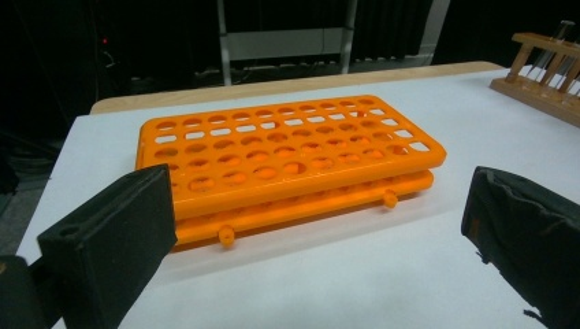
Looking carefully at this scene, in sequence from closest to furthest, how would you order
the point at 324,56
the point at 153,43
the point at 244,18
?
the point at 153,43 → the point at 244,18 → the point at 324,56

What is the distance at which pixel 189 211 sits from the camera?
0.193m

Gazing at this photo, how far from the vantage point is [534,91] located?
1.475 feet

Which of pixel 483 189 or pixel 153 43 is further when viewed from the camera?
pixel 153 43

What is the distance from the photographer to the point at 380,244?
0.228 meters

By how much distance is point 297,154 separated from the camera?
0.237m

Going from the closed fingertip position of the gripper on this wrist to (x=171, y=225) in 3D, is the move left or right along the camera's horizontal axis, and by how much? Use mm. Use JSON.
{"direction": "left", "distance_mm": 43}

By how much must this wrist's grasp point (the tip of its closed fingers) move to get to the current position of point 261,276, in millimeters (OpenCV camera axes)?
(-29, 68, 89)

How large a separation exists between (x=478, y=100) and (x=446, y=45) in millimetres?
1165

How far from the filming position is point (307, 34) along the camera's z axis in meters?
1.755

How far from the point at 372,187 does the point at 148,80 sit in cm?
192.0

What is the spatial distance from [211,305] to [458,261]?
178 millimetres

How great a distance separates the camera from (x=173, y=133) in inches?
10.05

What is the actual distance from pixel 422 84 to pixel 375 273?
390 mm

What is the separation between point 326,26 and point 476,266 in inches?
81.46

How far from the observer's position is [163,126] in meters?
0.271

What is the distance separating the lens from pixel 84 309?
5.8 centimetres

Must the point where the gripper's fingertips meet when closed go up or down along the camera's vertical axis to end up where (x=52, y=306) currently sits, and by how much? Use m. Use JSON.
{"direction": "down", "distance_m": 0.019}

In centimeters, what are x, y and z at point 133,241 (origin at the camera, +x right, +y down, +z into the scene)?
(-3.6, 1.8, 6.8)

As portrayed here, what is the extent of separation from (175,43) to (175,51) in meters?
0.045

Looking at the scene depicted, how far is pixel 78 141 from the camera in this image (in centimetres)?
32.2

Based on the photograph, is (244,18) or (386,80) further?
(244,18)

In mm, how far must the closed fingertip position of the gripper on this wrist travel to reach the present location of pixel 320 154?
126

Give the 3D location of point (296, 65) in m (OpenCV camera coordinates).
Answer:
(0.047, -0.764, 2.272)

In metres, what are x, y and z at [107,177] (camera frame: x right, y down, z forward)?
(-0.172, 0.012, 0.278)

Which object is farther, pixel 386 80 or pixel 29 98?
pixel 29 98

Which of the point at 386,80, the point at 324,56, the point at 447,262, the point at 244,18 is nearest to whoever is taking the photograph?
the point at 447,262
